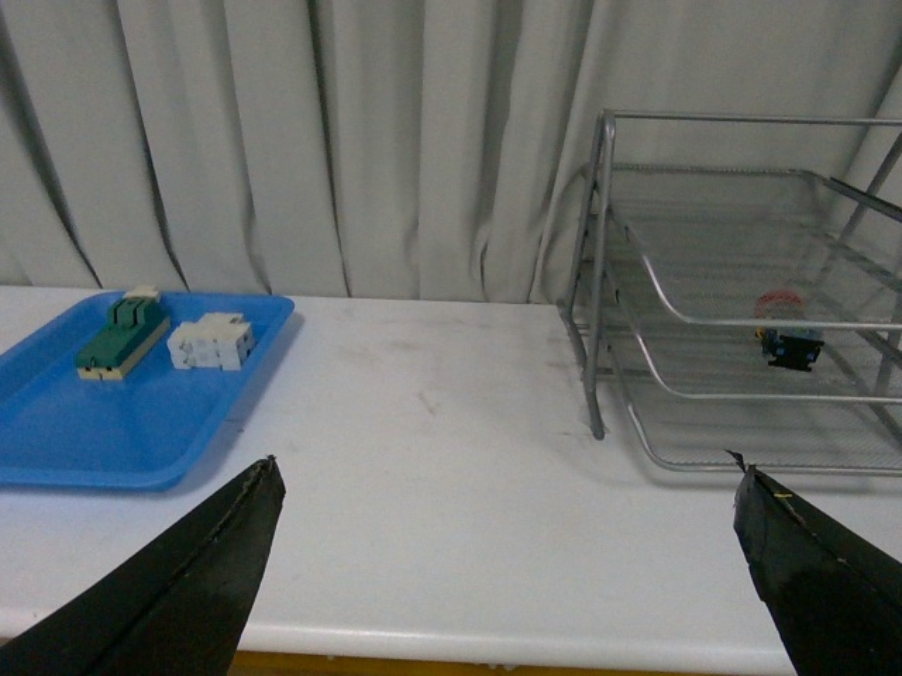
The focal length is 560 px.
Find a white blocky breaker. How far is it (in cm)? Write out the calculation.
Position in the image: (213, 340)
Edge pixels: (168, 338), (255, 343)
Size in pixels = sqrt((255 - 168)^2 + (343 - 338)^2) = 87 px
Real size: about 8.9 cm
Depth = focal length * real size / size in pixels = 560 * 8.9 / 87 = 57.3 cm
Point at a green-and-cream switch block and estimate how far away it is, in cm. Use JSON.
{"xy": [121, 335], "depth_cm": 61.5}
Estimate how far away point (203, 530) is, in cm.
7.8
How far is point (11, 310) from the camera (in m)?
0.710
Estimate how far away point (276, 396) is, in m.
0.564
